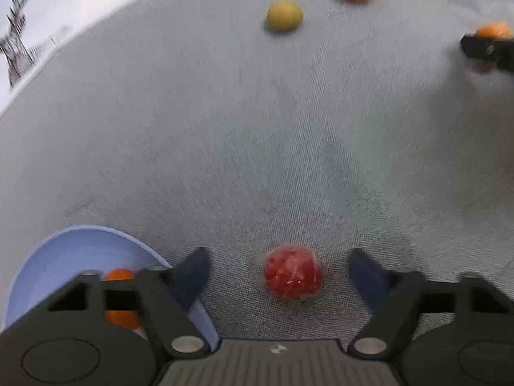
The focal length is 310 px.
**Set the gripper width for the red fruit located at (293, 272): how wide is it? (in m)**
0.030 m.

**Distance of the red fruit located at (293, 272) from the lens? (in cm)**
14.5 cm.

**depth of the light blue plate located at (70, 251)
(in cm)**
17.3 cm.

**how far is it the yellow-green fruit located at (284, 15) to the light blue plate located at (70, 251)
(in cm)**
23.8 cm.

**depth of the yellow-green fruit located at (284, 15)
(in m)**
0.225 m.

